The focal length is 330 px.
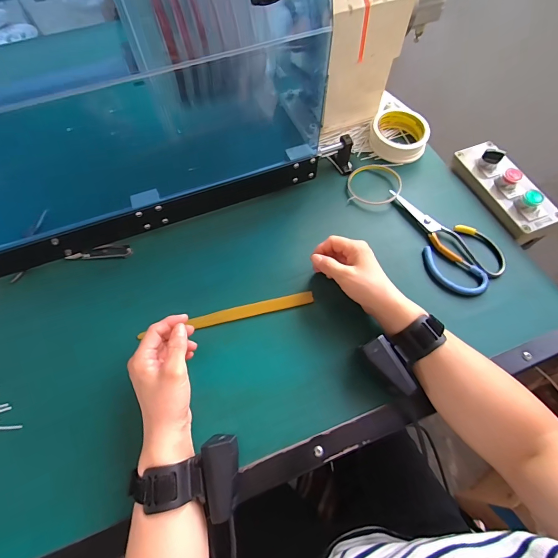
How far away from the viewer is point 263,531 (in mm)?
576

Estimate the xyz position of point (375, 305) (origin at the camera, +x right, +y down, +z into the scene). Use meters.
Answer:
(0.112, 0.031, 0.385)

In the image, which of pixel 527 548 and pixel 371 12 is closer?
pixel 527 548

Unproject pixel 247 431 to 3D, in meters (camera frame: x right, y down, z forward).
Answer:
(-0.037, 0.179, 0.394)

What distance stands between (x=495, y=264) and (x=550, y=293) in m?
0.073

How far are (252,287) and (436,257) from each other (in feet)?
0.881

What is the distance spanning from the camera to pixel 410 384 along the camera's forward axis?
369 millimetres

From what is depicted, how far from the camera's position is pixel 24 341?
0.432m

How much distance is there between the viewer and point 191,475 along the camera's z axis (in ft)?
1.059

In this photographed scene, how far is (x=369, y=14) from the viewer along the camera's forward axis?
44.4cm

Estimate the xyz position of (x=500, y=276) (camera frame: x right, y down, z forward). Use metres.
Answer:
(0.310, -0.003, 0.466)

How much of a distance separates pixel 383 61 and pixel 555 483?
0.570 m

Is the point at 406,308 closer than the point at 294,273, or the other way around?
the point at 406,308

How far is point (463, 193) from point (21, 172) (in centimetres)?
74.5

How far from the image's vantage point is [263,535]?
0.572 metres

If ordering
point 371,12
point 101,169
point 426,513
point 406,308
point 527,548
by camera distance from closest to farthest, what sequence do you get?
point 527,548
point 406,308
point 371,12
point 426,513
point 101,169

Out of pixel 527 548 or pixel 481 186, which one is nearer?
pixel 527 548

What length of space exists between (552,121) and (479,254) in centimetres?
91.4

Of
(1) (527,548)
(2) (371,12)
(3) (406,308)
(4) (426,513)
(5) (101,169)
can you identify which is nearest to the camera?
(1) (527,548)

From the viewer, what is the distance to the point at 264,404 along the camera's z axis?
0.408 meters

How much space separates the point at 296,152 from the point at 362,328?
0.269m

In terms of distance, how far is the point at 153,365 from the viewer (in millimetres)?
337

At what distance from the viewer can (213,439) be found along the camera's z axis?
333 mm
